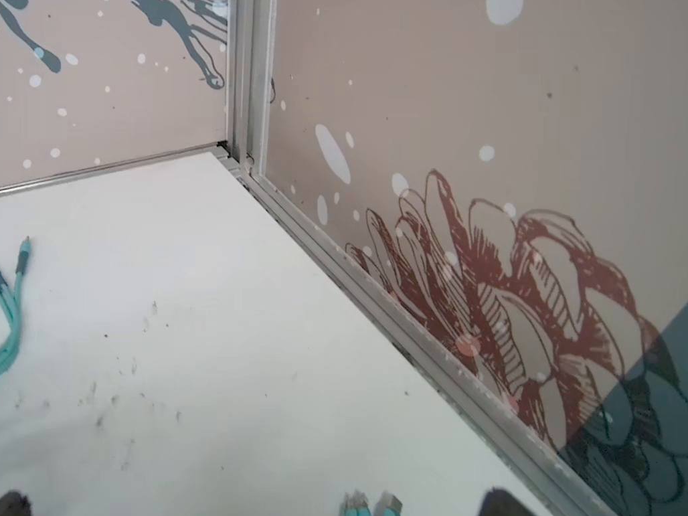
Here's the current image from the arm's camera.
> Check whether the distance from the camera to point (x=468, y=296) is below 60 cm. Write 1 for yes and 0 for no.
1
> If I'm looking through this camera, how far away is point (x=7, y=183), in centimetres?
I'd say 40.3 cm.
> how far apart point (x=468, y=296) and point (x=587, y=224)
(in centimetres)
It comes to 10.2 cm.
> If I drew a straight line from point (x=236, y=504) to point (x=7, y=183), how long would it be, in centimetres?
Estimated: 38.6 cm.
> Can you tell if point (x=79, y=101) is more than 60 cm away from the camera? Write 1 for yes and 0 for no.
0
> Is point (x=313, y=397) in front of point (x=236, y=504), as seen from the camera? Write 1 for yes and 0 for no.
0
